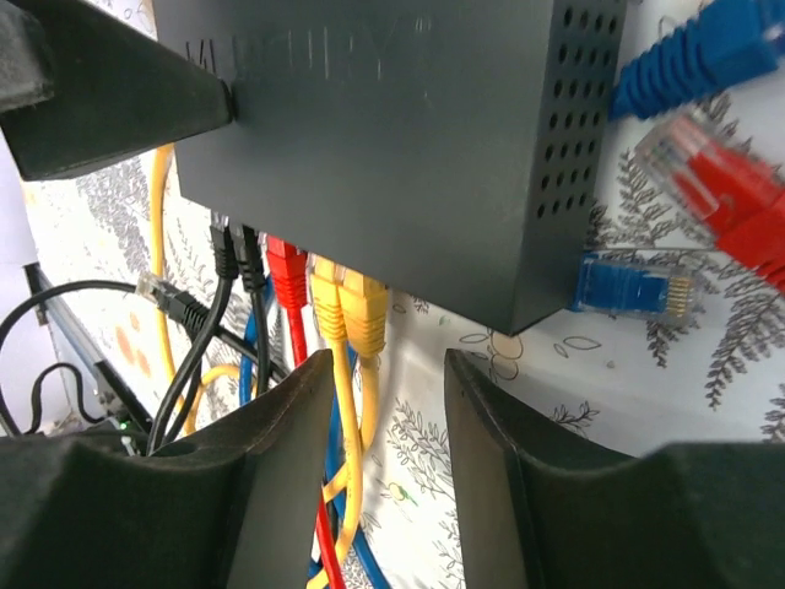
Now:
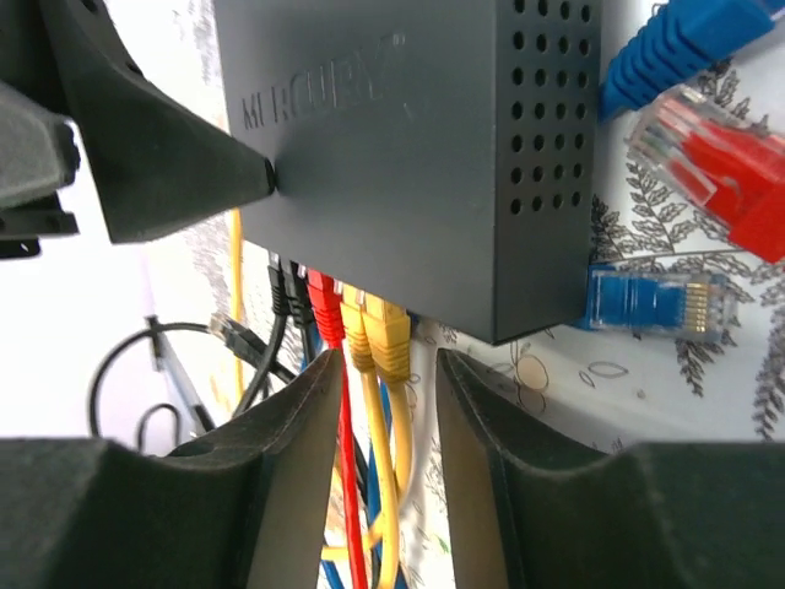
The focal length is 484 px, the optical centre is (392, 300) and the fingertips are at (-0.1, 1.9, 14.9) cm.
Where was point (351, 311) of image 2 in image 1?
[324, 283]
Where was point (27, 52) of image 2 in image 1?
out of view
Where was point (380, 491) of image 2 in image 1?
[344, 450]
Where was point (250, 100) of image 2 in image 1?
[199, 45]
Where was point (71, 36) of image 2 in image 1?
out of view
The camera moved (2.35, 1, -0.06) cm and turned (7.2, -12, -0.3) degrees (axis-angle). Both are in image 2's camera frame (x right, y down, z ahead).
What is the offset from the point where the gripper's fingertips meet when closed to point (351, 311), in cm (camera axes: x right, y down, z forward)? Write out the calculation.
Match in image 1: (324, 283)
Lens distortion: small
Without the rotation = (324, 283) rotated by (-7.2, 12, 0.3) degrees = (426, 344)
Parallax in x = 426 - 351 = 75 px
Pixels from centre = 426 - 392 = 34 px
Depth = (focal length * move right - pixels from centre * move ahead) / parallax = (484 * 2.35 - 34 * (-0.06)) / 75 = (1137.4 - (-2.04)) / 75 = 1139.44 / 75 = 15.2 cm
Right of the camera = (x - centre x) * depth / focal length = (351 - 392) * 15.2 / 484 = -1.3 cm
Down from the camera = (y - centre y) * depth / focal length = (311 - 300) * 15.2 / 484 = 0.3 cm
Offset = (right, down, depth) - fingertips = (-1.3, 0.3, 15.2) - (-0.1, 1.9, 14.9) = (-1.2, -1.6, 0.3) cm
Is that point where the fingertips would close? maybe
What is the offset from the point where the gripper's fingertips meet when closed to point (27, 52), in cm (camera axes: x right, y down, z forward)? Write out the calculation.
Match in image 1: out of view, so can't triangulate
Estimated depth ~ 16.9 cm
Right of the camera ~ -12.9 cm
Down from the camera ~ -8.8 cm
Offset = (right, down, depth) - fingertips = (-12.9, -8.8, 16.9) - (-0.1, 1.9, 14.9) = (-12.8, -10.7, 2.0) cm
Is that point where the fingertips would close? no
